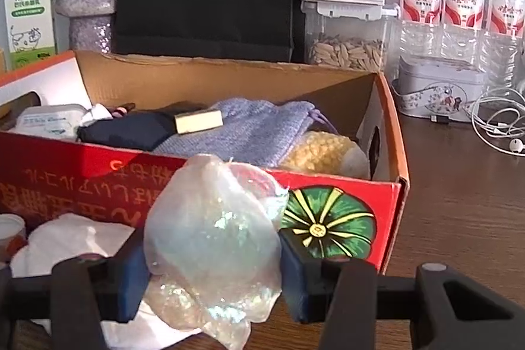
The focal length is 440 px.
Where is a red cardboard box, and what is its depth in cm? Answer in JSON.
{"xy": [69, 173], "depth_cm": 23.7}
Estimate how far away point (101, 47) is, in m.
0.650
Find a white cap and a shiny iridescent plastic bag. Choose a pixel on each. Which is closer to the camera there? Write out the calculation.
White cap: at (2, 229), depth ≈ 25.4 cm
Shiny iridescent plastic bag: at (214, 241), depth ≈ 12.3 cm
Depths: 12.3 < 25.4
Closer: shiny iridescent plastic bag
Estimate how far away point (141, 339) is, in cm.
17.4
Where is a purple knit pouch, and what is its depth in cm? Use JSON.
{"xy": [242, 127], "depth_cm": 28.9}
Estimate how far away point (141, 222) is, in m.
0.235
